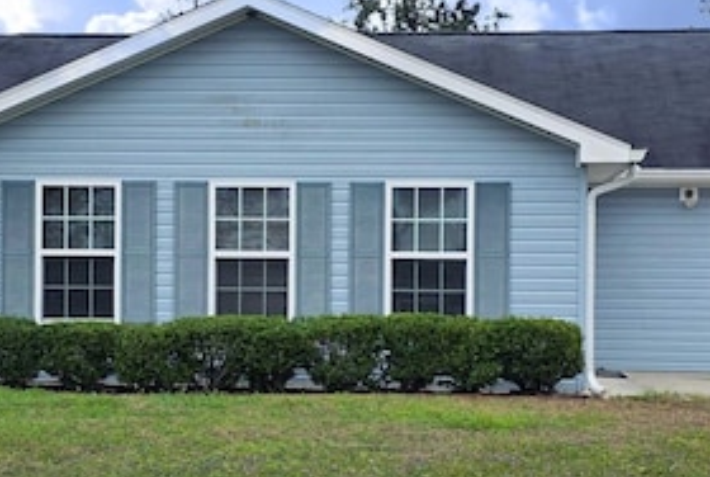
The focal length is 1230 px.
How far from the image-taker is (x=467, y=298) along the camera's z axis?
43.3 ft

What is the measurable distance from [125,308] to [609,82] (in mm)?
7745

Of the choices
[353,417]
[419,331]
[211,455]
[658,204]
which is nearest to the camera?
[211,455]

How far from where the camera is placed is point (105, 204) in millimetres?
13518

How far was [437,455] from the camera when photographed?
9.03 meters

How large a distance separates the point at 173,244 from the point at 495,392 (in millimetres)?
3814

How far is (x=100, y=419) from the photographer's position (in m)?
10.4

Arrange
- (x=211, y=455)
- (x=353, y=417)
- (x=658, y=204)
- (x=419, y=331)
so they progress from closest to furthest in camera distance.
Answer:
(x=211, y=455)
(x=353, y=417)
(x=419, y=331)
(x=658, y=204)

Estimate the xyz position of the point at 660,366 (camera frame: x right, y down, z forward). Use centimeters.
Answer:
(368, 154, 1488)

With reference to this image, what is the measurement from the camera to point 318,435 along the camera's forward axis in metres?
9.72

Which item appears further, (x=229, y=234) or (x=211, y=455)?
(x=229, y=234)

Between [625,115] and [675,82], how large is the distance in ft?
4.70

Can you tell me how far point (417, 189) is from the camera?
13.3 metres

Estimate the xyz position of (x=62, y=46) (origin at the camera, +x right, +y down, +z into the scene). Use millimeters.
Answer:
(-4573, -2991, 19000)

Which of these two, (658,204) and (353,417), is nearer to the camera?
(353,417)

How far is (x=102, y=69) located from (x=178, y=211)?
1.74m

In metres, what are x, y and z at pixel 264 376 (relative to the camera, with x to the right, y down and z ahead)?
(-0.91, 1.40, 12.52)

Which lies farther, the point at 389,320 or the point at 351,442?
the point at 389,320

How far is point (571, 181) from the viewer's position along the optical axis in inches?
517

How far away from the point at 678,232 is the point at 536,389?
343cm

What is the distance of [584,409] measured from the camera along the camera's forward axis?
11.4 m

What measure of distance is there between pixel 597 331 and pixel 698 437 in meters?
4.99

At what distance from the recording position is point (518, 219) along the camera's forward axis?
519 inches
